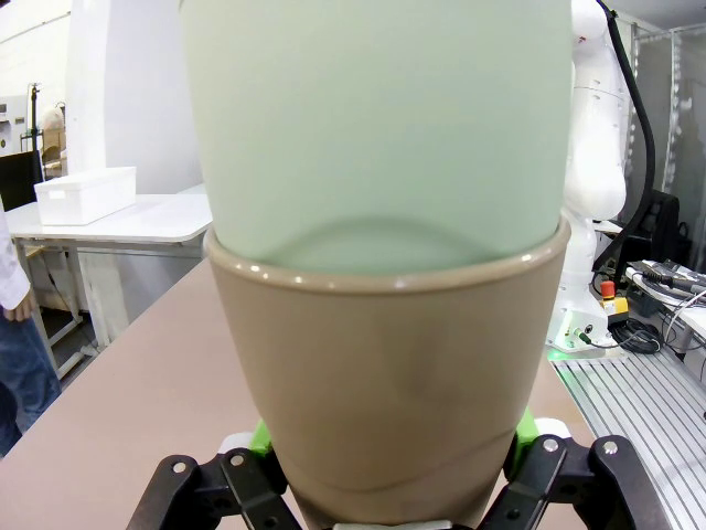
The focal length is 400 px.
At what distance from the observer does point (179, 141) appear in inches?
93.83

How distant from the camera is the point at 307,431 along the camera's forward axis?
0.263ft

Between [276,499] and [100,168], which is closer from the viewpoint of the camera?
[276,499]

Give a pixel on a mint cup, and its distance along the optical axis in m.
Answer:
[374, 122], 0.054 m

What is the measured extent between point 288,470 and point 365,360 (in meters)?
0.050

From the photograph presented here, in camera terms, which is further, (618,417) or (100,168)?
(100,168)

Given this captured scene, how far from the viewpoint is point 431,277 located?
0.201ft

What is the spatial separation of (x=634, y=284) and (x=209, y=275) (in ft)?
3.701

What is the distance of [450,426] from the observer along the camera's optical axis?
7.6 centimetres

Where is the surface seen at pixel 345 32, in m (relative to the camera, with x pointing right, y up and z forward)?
(-0.001, 0.033, 0.048)

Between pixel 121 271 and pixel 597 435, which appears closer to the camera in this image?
pixel 597 435

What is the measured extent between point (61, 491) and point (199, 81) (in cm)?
37.7

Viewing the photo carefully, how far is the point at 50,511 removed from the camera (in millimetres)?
223

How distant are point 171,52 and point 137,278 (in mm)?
1417

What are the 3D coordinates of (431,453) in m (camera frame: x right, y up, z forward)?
(0.017, -0.039, 0.078)

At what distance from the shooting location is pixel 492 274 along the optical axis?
6.3 cm

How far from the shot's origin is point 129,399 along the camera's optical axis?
0.386 m

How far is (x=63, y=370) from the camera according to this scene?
171.7 cm
